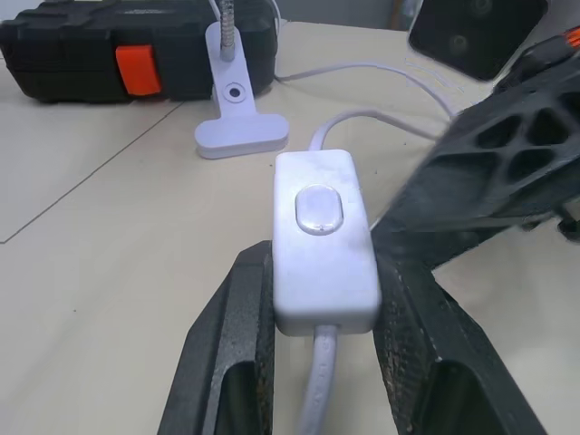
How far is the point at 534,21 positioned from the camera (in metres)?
0.119

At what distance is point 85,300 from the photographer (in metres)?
0.185

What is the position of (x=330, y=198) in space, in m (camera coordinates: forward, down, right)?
(0.092, -0.005, 0.010)

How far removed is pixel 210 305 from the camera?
0.232 feet

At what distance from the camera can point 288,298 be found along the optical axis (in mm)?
77

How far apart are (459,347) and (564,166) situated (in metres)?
0.043

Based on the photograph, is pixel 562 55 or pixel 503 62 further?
pixel 503 62

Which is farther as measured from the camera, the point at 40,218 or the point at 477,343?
the point at 40,218

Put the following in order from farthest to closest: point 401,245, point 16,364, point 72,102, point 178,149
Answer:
1. point 72,102
2. point 178,149
3. point 16,364
4. point 401,245

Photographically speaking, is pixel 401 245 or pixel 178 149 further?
pixel 178 149

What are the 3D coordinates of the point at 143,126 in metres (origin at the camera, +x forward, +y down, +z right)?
(0.320, -0.083, -0.132)

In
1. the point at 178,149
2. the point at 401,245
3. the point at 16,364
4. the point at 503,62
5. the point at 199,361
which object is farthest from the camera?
the point at 178,149

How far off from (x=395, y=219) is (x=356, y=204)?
0.011 m

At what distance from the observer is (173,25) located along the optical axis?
299 millimetres

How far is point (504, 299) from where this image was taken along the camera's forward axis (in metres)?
0.180

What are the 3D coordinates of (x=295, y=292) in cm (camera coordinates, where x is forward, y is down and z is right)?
(7.8, 1.6, 0.1)

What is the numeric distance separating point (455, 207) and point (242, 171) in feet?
0.668

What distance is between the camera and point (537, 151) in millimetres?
73

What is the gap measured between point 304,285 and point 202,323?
0.023 meters

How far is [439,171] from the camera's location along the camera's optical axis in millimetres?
84

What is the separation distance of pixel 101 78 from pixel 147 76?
4.3 centimetres

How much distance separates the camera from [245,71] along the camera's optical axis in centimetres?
29.1

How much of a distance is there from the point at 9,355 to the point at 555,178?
0.718 feet
